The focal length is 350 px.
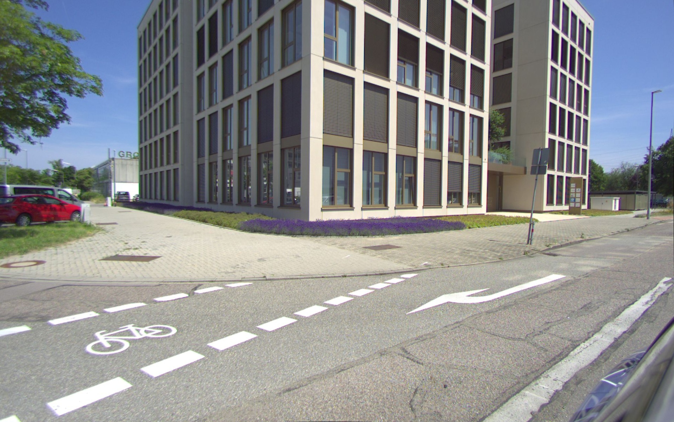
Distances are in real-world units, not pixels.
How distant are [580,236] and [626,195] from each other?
46.8 meters

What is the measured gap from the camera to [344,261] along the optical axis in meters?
8.97

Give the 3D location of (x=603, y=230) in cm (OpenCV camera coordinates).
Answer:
(1414, 119, 1815)

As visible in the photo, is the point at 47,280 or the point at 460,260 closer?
the point at 47,280

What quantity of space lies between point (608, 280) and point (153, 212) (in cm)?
2629

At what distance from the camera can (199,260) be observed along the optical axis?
860 centimetres

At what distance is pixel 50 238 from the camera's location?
10.6 metres

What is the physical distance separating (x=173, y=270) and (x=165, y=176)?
32.6 meters

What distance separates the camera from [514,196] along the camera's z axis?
3696 cm

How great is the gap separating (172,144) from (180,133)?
294 cm

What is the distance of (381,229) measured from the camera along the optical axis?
547 inches

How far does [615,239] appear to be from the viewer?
14.7 metres

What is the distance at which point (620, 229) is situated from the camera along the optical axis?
746 inches

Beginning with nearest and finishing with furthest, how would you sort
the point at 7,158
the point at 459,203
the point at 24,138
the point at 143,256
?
the point at 143,256
the point at 24,138
the point at 459,203
the point at 7,158

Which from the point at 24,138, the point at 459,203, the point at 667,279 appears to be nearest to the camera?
the point at 667,279

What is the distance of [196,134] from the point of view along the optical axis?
29.0 m

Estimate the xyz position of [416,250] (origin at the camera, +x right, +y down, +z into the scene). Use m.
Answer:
(2.58, 1.28, 10.68)

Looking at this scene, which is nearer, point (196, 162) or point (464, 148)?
point (464, 148)

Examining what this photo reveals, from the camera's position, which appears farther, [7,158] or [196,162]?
[7,158]

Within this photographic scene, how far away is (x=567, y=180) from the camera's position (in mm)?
38094

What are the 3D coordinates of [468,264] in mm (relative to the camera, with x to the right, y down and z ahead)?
(3490, 1433, 8954)

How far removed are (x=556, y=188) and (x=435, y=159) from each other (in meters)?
21.4

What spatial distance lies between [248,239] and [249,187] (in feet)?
36.9
